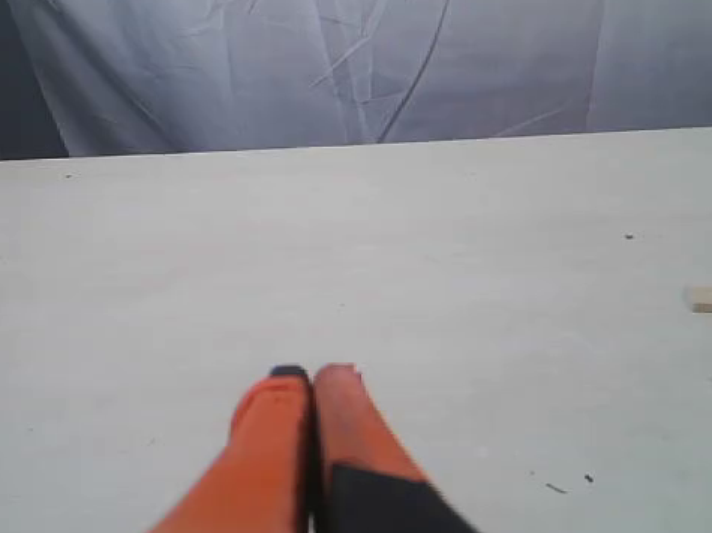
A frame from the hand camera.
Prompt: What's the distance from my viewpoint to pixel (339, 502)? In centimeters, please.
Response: 8.0 centimeters from the camera.

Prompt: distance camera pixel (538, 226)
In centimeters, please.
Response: That's 56.3 centimeters.

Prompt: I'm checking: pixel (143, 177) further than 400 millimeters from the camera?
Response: yes

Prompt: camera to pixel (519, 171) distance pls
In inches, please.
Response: Its depth is about 25.5 inches.

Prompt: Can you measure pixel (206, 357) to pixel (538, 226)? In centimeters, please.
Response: About 27.3 centimeters apart.

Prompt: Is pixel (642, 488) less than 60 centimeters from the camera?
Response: yes

